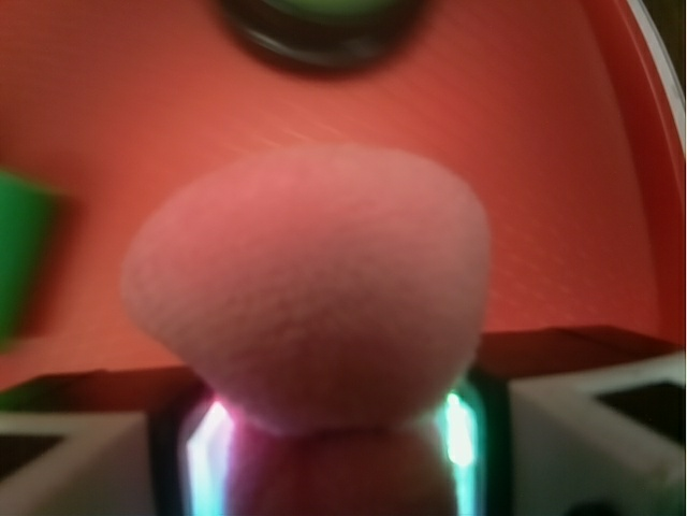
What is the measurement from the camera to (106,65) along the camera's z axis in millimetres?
122

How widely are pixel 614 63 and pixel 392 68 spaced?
95mm

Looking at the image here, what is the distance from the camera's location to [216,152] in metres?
0.12

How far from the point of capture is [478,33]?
0.426ft

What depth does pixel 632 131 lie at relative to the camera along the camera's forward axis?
132 millimetres

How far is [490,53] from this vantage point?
13.0 cm

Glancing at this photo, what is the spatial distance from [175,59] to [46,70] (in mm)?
50

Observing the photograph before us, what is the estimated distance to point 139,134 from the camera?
12.3 cm

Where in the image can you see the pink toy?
(311, 285)

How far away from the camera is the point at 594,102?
5.26 inches

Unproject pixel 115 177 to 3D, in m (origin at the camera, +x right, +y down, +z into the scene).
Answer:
(-0.075, -0.030, 0.123)

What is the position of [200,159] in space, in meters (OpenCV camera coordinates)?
(-0.045, -0.037, 0.124)

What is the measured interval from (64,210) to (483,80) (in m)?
0.16

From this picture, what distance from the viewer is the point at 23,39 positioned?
0.391 ft

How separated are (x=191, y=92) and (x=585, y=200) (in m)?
0.15
